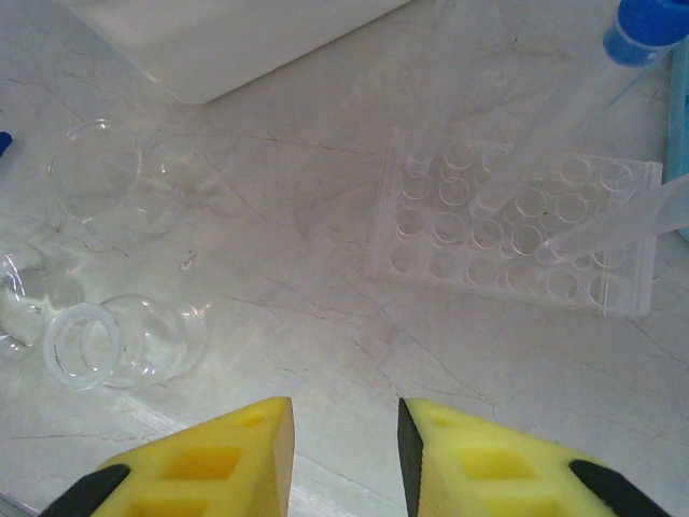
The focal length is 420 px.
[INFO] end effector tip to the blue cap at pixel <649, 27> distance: 0.10m
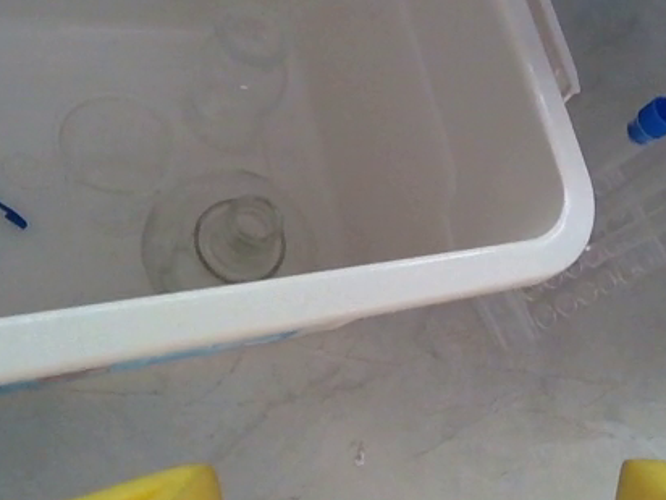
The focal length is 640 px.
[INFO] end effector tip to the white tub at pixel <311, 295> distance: 0.08m
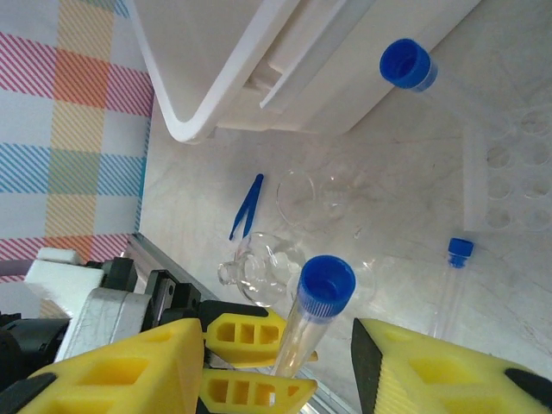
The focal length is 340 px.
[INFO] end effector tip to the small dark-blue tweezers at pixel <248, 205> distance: 0.35m
